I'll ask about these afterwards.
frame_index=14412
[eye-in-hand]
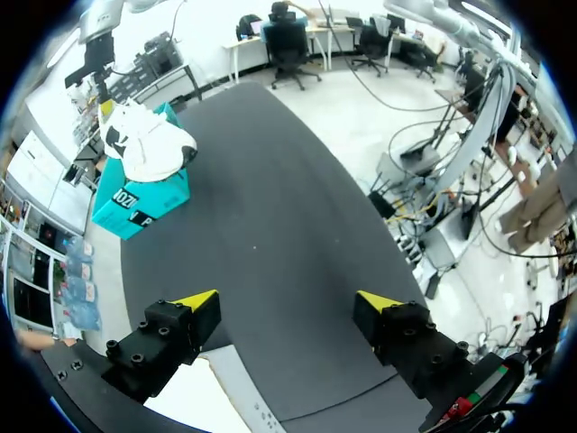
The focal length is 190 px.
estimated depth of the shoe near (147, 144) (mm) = 205
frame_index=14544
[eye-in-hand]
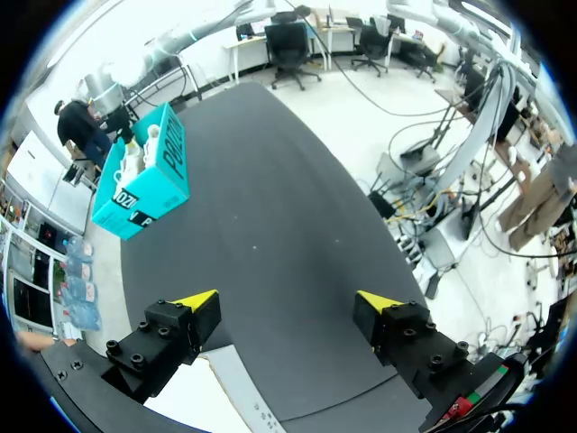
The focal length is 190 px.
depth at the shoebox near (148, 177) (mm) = 338
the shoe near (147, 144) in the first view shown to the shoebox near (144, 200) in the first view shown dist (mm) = 243
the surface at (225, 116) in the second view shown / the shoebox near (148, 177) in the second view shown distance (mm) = 415
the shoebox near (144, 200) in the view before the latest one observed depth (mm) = 378
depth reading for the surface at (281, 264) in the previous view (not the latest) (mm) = 368
